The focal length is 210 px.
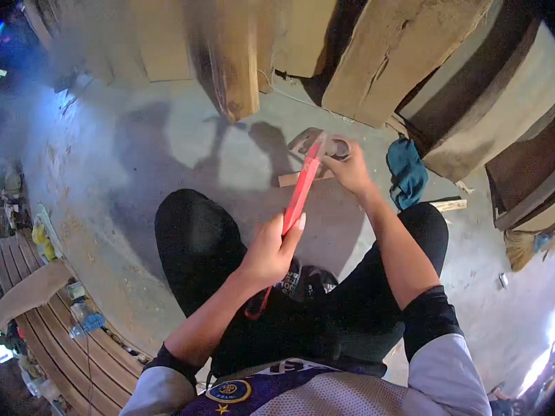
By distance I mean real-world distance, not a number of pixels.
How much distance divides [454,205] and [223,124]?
89.3 cm

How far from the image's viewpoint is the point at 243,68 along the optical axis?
0.472 meters

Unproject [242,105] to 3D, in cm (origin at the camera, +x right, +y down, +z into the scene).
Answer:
(-10.7, -31.6, 60.2)

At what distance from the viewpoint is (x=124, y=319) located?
81.6 centimetres

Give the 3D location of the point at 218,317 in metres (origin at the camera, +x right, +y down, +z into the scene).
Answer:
(-0.088, 0.165, 0.282)

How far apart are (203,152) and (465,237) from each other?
1.080m

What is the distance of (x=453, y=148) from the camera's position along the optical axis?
0.459m

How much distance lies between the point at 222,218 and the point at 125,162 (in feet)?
2.428

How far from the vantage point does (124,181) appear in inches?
31.28

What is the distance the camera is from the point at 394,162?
63.7 cm

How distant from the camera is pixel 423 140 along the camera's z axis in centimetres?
55.4

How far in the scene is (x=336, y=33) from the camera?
0.393 m

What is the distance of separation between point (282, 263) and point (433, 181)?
0.657 m

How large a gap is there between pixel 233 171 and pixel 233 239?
0.357m

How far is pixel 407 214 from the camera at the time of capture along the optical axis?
384 mm

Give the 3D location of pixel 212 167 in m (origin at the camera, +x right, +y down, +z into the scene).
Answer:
(-0.229, -0.145, 0.726)

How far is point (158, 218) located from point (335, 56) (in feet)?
1.921

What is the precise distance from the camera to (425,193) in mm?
627
